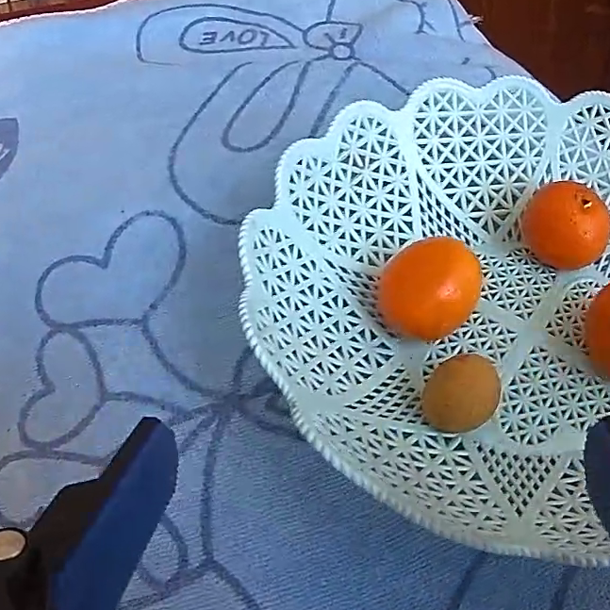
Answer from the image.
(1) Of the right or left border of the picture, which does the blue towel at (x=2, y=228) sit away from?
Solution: right
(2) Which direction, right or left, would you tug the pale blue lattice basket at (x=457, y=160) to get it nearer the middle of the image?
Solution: left
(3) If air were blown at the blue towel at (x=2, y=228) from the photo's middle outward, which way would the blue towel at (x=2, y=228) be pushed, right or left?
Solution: left
